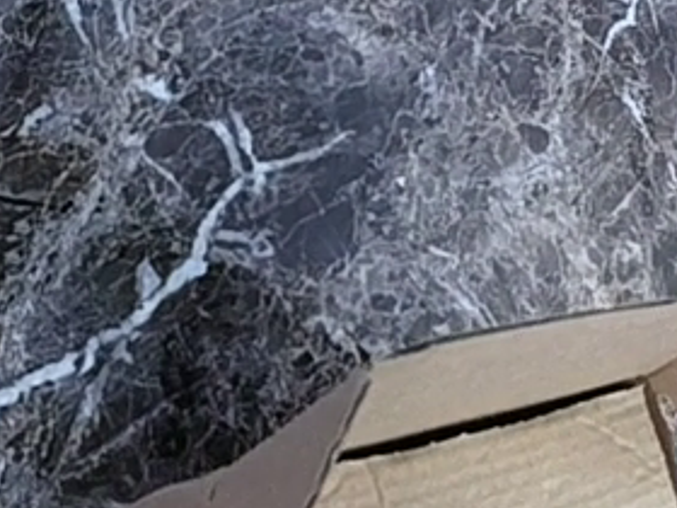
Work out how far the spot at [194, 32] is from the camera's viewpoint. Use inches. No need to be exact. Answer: Maybe 12 in.
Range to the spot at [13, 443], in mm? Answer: Depth: 225 mm.
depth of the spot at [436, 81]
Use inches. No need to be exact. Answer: Maybe 14 in.
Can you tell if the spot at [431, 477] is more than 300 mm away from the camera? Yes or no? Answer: no
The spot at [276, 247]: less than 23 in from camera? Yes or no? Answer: yes
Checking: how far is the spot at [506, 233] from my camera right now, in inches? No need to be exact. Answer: Approximately 13 in.
